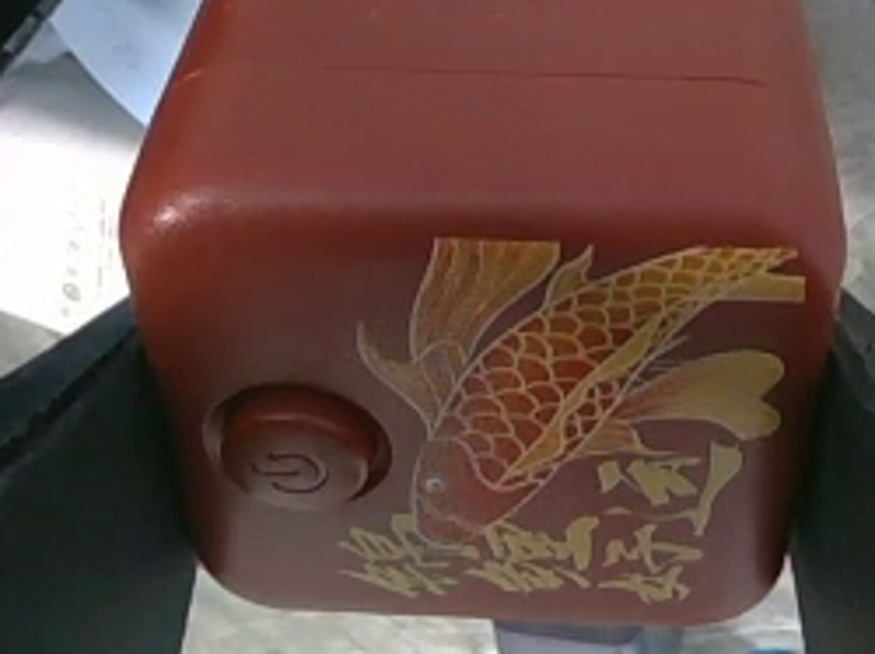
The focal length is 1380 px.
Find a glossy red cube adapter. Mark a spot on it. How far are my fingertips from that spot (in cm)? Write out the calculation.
Where the fingertips would meet: pixel (494, 293), depth ≈ 14.9 cm
Glossy red cube adapter: pixel (484, 218), depth ≈ 10.2 cm
Ahead = object depth - fingertip depth = 10.2 - 14.9 = -4.7 cm
Right of the fingertips ≈ 0.1 cm
Down from the fingertips ≈ -1.1 cm
Total distance = √(ahead² + right² + down²) = √((-4.7)² + 0.1² + (-1.1)²) = 4.8 cm
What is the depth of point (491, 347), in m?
0.109
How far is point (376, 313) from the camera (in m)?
0.107
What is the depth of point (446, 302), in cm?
10.6
